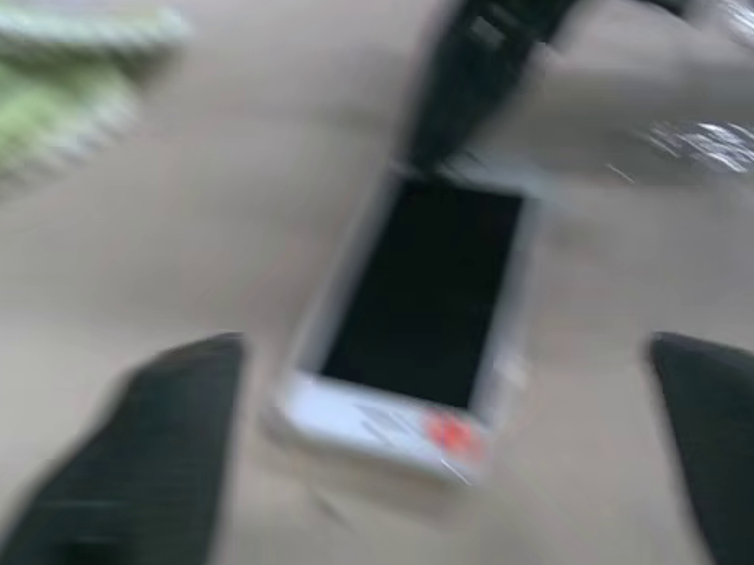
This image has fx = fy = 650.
How wide is the white smartphone near <401, 368>, for grasping purposes?

6.3 cm

What's the distance from my viewpoint to the white smartphone near <401, 368>?

18.5 cm

